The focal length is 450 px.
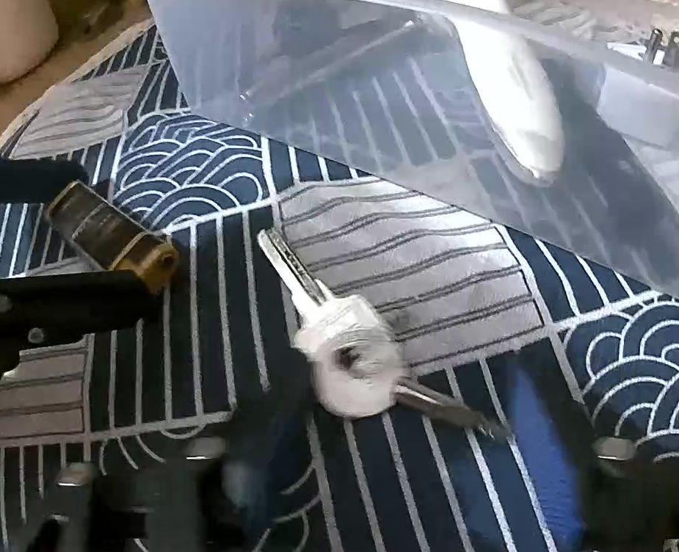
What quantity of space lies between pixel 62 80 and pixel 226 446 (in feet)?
1.03

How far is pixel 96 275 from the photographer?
0.12 metres

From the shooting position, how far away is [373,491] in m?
0.10

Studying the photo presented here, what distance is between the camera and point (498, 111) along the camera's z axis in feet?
0.34

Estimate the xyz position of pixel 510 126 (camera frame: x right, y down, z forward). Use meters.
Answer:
(0.043, -0.038, 0.105)

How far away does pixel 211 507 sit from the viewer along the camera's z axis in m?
0.07

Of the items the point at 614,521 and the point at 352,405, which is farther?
the point at 352,405

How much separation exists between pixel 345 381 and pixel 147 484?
5.8 centimetres

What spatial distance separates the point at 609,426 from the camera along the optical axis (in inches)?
4.02

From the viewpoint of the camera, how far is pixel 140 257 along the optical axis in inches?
5.30

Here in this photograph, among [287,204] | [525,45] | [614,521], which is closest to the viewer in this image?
[614,521]

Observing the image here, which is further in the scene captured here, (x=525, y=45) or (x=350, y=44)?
(x=350, y=44)

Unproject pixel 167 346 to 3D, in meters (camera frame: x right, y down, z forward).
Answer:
(-0.055, 0.022, 0.135)

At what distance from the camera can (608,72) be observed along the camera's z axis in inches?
2.99

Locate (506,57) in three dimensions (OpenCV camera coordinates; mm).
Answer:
(37, -50, 89)

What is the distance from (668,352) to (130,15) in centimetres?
42.6

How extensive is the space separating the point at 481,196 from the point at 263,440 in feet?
0.32

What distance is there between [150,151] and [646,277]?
201 millimetres

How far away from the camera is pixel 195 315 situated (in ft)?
0.46

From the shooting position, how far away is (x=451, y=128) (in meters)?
0.12

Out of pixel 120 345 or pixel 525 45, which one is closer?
pixel 525 45

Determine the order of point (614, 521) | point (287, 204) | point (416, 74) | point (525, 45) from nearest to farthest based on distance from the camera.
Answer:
point (614, 521) < point (525, 45) < point (416, 74) < point (287, 204)

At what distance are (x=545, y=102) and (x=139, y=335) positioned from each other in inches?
5.40
